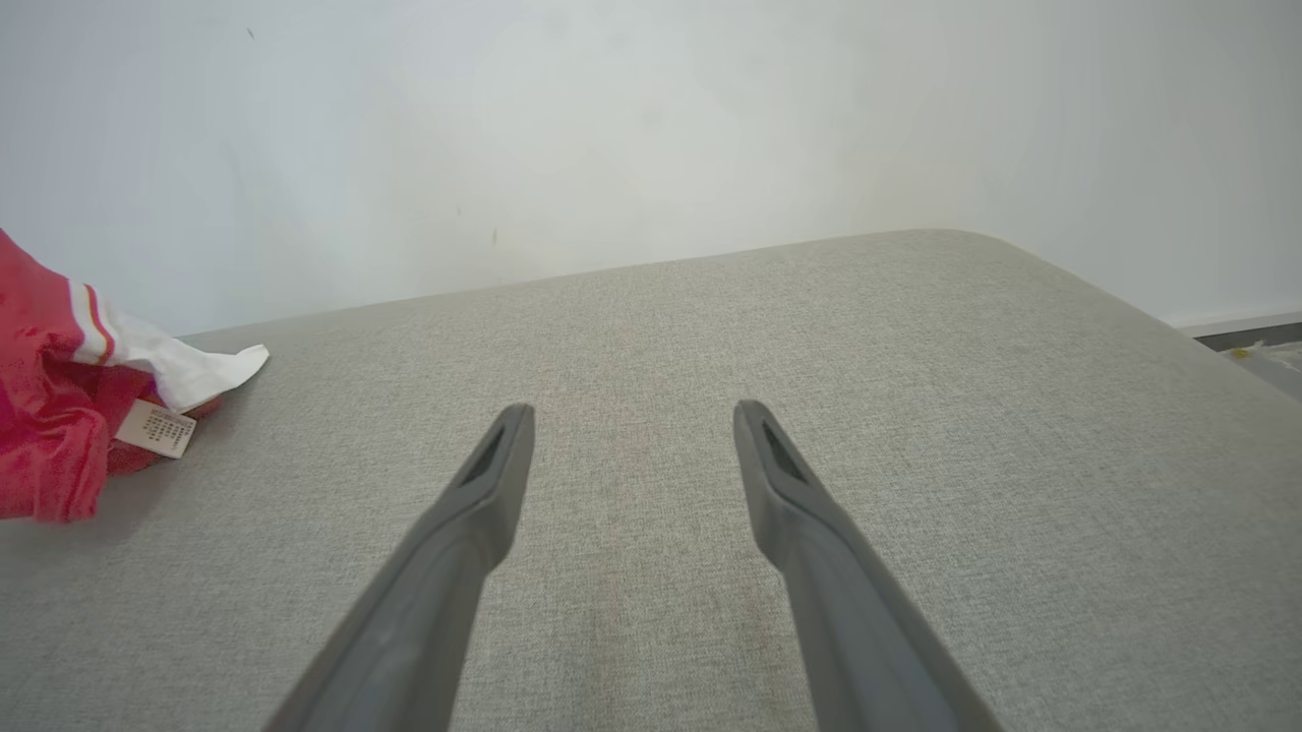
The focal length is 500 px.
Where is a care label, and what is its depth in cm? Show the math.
Pixel: (156, 430)
Edge pixels: (125, 418), (189, 442)
Apparent size = √((189 - 125)² + (442 - 418)²) = 68 px
True size ≈ 3.4 cm
Depth = focal length × true size / apparent size = 500 × 3.4 / 68 = 25.0 cm
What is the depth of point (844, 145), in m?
0.59
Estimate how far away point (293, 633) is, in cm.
18.3
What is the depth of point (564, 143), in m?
0.57
